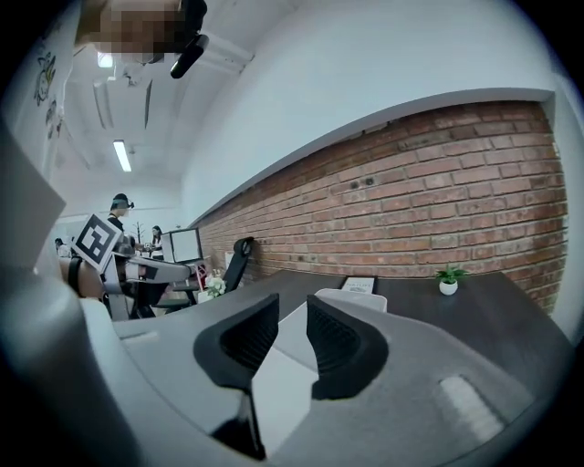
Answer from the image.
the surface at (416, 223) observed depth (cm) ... 42.8
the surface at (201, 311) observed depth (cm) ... 45.5
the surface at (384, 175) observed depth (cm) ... 49.0
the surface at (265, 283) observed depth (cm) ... 72.0
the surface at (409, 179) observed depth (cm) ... 42.9
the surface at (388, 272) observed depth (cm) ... 51.0
